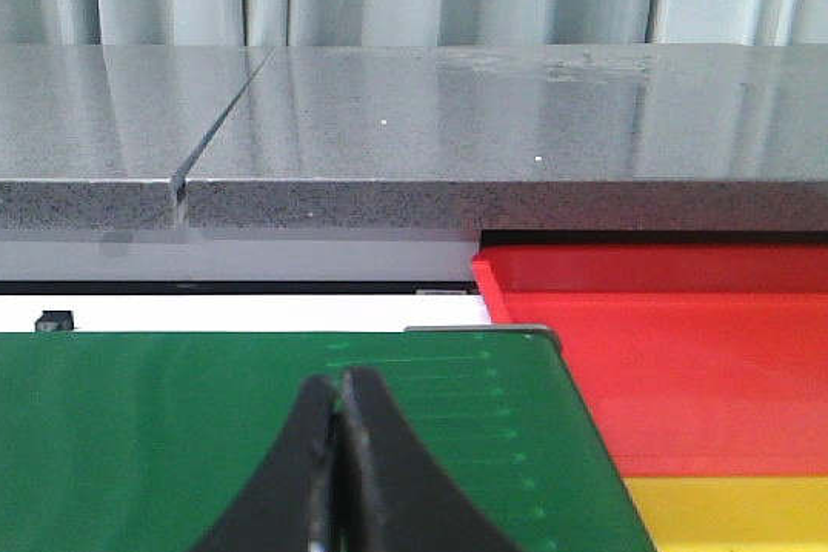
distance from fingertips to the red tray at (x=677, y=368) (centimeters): 43.0
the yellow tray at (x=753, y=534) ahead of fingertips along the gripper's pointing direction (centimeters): 17.8
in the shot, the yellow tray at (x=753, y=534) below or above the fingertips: below
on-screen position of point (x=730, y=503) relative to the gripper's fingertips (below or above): below
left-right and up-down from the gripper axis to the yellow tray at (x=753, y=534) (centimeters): 18.6 to the right, 18.1 down
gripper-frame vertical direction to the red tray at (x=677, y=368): down
